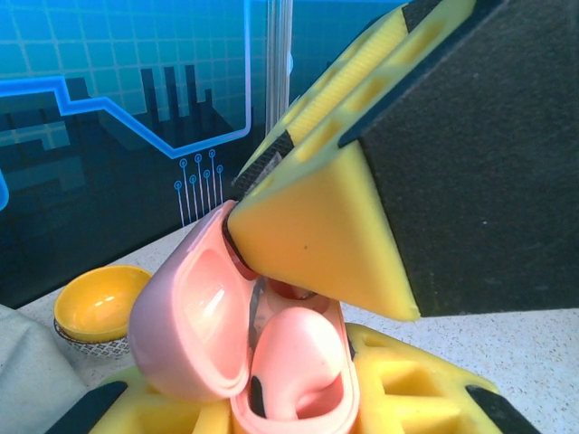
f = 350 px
The camera is separated from the open pink case at pixel <194, 316> by 5.1 cm.
From the lens, pixel <118, 42> is about 50.2 cm away.
Pixel <300, 148> has a depth from the camera of 6.8 cm.
